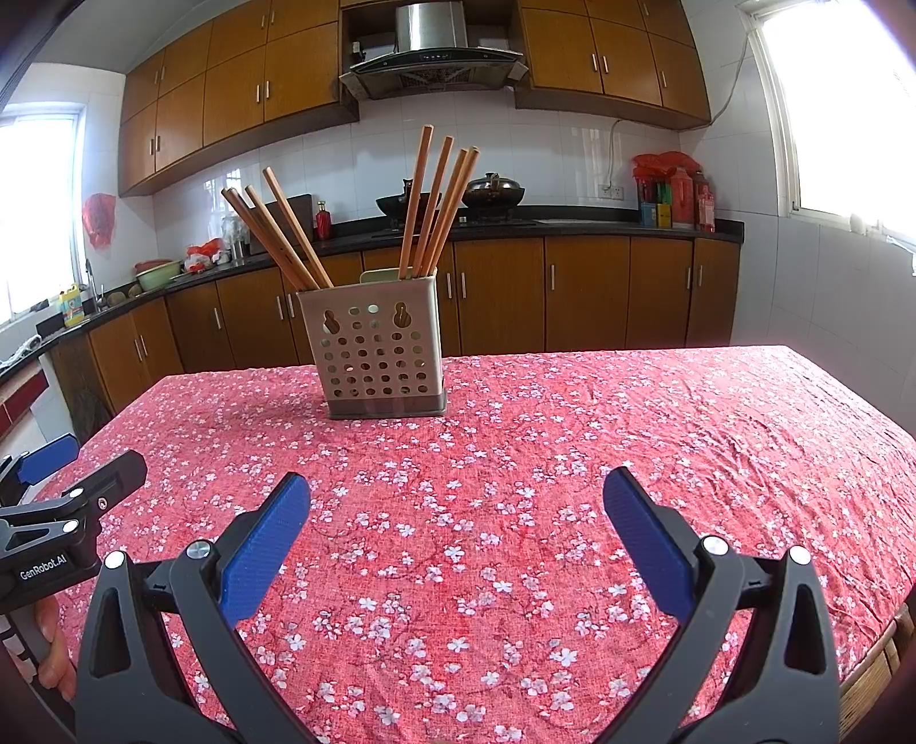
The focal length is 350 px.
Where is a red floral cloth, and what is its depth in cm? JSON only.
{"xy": [459, 590], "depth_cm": 17.9}
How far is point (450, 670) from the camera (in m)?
0.132
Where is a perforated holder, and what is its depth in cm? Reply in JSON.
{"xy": [373, 332], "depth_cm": 32.1}
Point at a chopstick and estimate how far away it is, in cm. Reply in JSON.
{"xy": [322, 277], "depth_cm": 30.1}
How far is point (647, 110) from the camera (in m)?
1.326
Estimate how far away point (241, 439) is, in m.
0.332
